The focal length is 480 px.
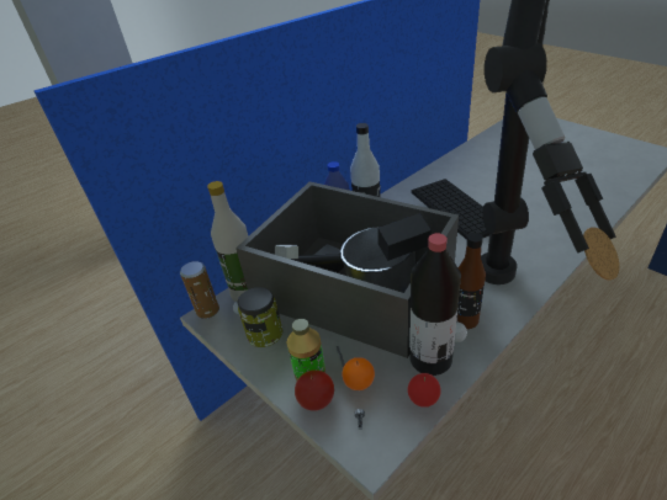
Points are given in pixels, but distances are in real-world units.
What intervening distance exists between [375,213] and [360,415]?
502 mm

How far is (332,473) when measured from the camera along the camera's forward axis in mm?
1502

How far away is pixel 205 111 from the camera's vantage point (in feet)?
4.102

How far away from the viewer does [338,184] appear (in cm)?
122.9

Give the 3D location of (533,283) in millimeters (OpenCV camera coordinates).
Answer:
(481, 82, 1108)

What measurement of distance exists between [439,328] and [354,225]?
459 mm

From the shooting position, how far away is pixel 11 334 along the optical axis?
215.9cm

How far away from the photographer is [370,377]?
90.1 centimetres

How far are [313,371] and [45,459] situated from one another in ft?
4.216

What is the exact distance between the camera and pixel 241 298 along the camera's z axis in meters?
1.003

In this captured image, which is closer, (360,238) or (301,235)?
(360,238)

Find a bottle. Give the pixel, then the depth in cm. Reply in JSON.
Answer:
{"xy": [227, 239], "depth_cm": 104.3}

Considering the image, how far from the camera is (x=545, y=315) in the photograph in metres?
1.917

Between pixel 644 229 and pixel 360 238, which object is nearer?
pixel 360 238

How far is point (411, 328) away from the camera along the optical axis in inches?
35.50

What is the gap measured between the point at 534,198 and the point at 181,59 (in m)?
1.022

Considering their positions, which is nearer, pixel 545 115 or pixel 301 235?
pixel 545 115

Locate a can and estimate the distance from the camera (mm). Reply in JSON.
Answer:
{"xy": [200, 290], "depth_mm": 1073}

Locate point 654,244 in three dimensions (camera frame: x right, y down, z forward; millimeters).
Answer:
(1567, -27, 2198)

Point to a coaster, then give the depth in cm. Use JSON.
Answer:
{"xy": [602, 254], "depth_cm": 71.9}
